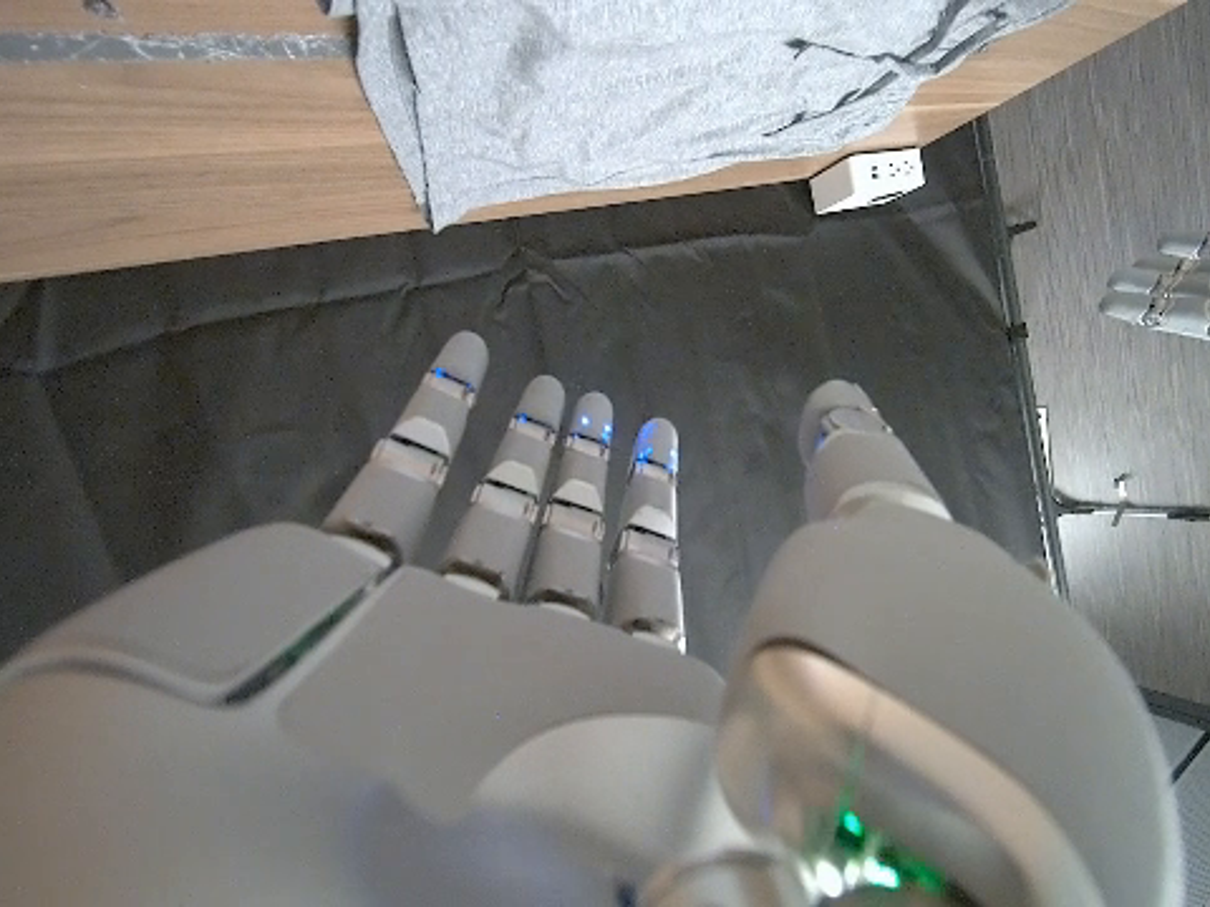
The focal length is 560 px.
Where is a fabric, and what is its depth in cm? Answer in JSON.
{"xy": [540, 96], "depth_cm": 35.6}
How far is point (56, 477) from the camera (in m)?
0.427
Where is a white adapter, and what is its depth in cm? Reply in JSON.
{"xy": [870, 177], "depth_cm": 72.4}
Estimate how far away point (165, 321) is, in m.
0.455
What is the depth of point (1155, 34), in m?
1.418
